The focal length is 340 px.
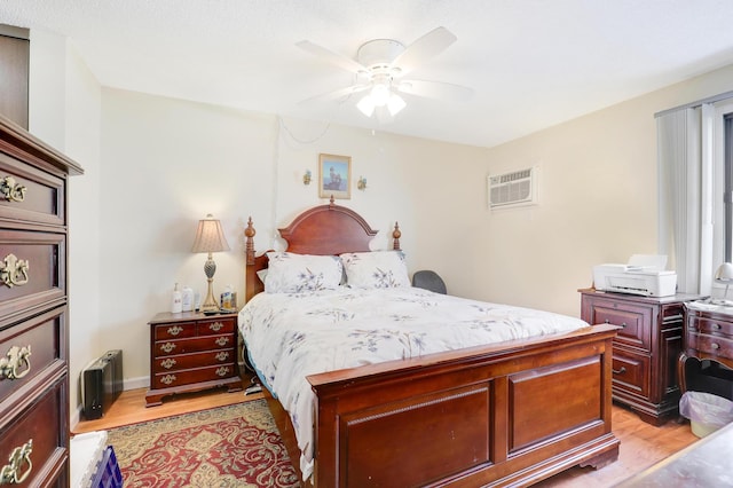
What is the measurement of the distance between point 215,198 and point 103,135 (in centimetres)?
95

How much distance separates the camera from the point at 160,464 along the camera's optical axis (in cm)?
186

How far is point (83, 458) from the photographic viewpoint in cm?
115

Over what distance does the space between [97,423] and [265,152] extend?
2.47m

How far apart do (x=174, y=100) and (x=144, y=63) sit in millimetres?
596

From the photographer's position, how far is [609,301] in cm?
259

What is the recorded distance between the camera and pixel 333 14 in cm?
189

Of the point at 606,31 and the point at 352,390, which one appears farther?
the point at 606,31

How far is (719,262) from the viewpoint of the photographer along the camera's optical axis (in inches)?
97.9

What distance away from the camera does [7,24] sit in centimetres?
198

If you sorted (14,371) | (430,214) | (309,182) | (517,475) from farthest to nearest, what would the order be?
(430,214) → (309,182) → (517,475) → (14,371)

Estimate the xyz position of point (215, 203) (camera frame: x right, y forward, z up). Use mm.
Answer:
(-1372, 3131, 370)

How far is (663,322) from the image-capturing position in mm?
2281

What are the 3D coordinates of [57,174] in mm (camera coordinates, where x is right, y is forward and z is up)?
(-757, 843, 170)

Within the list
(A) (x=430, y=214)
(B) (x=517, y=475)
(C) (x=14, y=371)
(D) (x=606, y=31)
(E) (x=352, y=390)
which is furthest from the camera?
(A) (x=430, y=214)

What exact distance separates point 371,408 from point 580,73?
2.74 meters

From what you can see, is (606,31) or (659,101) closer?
(606,31)

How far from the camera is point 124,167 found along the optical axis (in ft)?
9.31

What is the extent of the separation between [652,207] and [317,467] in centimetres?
314

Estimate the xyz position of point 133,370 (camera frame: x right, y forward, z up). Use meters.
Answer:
(-1.94, 2.86, -1.05)

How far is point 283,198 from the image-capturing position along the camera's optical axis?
11.2ft

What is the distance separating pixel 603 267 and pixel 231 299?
3.09 meters
